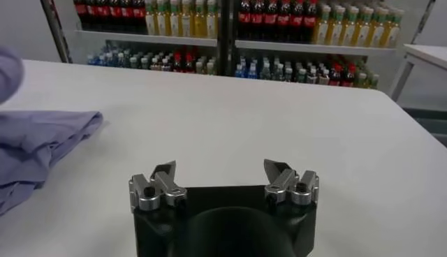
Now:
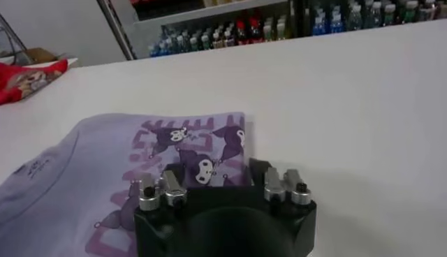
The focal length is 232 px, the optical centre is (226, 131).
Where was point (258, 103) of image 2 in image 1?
[147, 108]
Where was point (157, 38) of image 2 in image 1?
[98, 50]
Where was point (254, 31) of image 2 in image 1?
[188, 64]
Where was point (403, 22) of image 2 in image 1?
[297, 82]
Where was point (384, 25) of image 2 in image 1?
[287, 81]
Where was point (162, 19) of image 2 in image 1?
[106, 34]
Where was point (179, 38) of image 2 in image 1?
[120, 55]
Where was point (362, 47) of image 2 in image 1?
[228, 87]
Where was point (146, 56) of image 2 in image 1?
[83, 63]
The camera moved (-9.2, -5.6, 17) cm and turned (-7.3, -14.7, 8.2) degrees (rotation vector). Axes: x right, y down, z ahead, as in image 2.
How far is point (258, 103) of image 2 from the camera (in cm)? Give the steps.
Match in image 1: (147, 108)
Lens distortion: small
With the camera's turn undone = (147, 108) rotated by (7.3, 14.7, -8.2) degrees = (204, 87)
Disparity in x = 204 - 258 = -54 px
Pixels from centre = 204 - 226 = -22 px
Depth = (focal length * move right - pixels from centre * move ahead) / disparity = (232 * (-9.2) - (-22) * 17) / (-54) = (-2134.4 - (-374)) / (-54) = -1760.4 / (-54) = 32.6 cm
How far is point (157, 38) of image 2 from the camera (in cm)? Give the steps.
Match in image 1: (98, 50)
Lens distortion: small
With the camera's turn undone = (98, 50) rotated by (7.3, 14.7, -8.2) degrees = (152, 40)
Disparity in x = 152 - 157 = -5 px, too small to triangulate
Depth ≈ 155.3 cm
